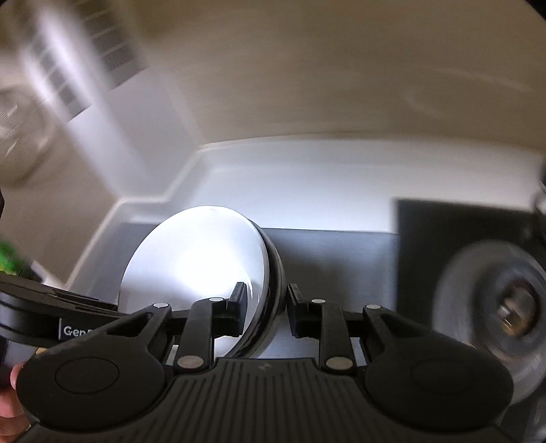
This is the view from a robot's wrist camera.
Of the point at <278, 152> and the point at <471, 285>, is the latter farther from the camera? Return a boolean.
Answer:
false
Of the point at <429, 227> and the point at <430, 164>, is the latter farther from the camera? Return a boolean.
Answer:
true
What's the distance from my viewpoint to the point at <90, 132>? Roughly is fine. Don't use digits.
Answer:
three hundred twelve millimetres
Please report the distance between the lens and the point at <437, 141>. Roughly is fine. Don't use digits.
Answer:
two hundred ninety-eight millimetres
